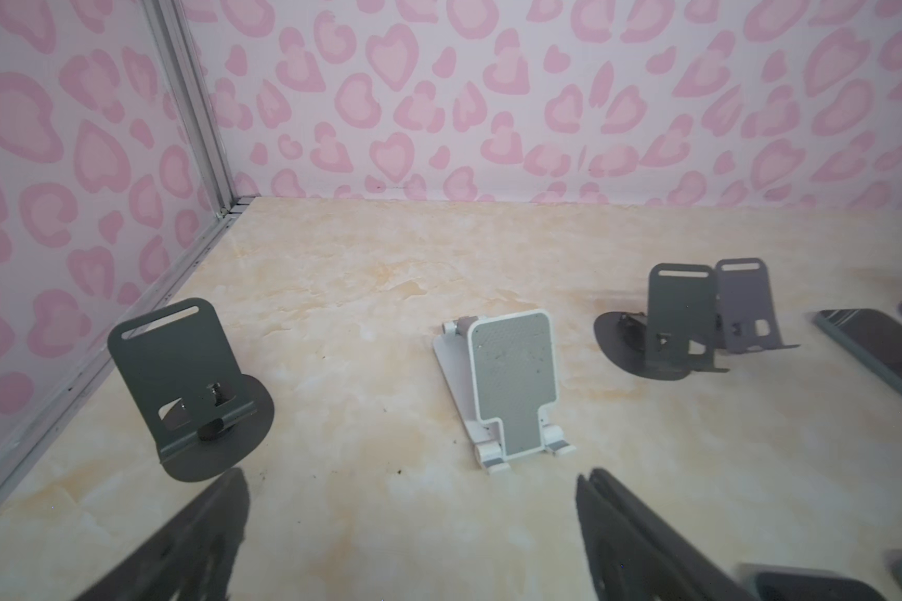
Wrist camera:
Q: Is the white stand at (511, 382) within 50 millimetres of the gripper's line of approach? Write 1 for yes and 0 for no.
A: 0
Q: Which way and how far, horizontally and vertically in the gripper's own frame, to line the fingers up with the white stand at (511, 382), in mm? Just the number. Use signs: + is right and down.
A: (72, 76)
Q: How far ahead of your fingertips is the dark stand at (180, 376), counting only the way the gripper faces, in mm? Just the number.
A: 116
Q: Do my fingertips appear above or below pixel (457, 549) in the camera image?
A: above
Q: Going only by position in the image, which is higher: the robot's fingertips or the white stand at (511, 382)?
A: the white stand at (511, 382)
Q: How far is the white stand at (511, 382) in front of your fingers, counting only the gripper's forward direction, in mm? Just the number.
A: 128
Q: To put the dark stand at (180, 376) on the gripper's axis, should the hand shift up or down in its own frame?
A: down
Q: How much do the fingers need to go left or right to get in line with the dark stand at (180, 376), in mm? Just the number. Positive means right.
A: -145
